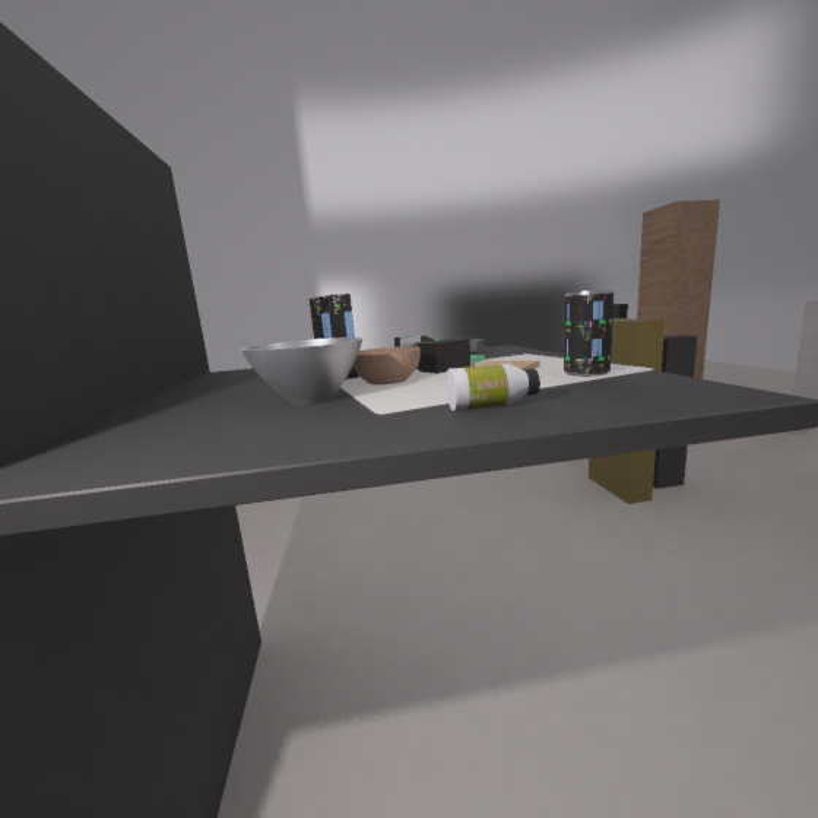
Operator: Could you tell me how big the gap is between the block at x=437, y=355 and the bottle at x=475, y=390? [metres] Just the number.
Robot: 0.246
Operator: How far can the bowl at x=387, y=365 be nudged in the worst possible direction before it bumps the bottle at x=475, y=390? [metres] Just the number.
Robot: 0.166
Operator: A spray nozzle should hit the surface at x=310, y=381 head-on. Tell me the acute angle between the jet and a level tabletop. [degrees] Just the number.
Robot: 35
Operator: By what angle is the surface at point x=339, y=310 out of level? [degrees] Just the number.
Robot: 89
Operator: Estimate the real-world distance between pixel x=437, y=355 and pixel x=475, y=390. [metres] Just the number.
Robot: 0.296
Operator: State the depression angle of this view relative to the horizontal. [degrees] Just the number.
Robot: 14
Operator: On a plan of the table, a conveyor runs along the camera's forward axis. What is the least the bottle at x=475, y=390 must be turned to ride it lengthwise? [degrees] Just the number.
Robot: 84
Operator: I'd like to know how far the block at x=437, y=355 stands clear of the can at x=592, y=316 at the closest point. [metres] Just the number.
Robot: 0.188
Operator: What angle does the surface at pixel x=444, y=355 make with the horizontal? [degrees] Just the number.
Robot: 90
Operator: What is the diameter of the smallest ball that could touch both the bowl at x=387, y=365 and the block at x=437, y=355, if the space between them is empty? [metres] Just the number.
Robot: 0.035
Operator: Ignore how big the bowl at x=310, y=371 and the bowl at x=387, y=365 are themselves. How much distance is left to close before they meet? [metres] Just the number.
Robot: 0.023
